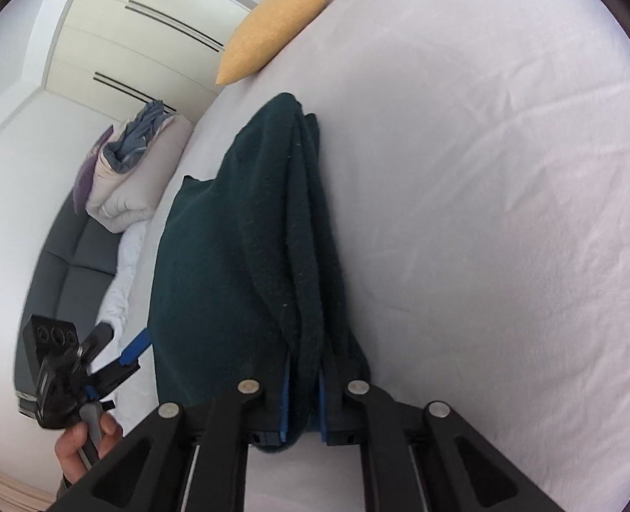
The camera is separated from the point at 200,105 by 75.2 inches.
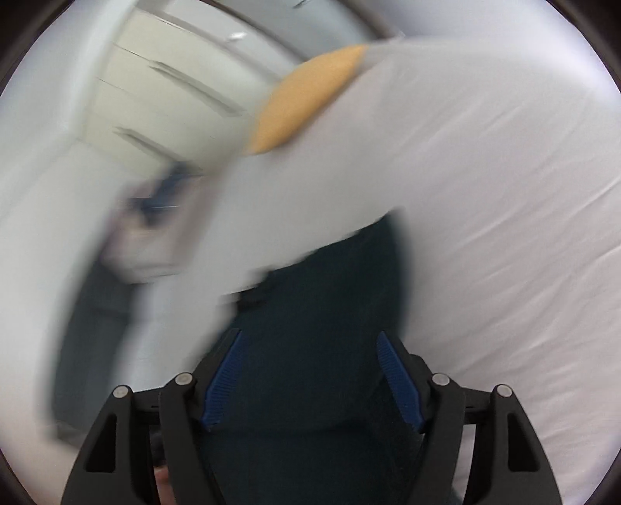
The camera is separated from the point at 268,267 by 13.9 inches.
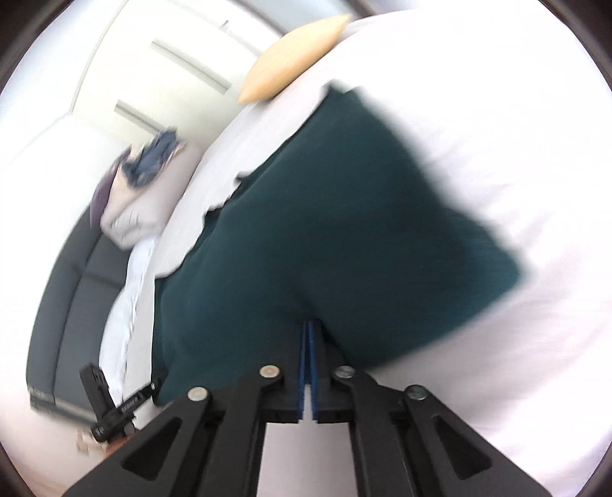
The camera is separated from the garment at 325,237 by 5.0 inches.
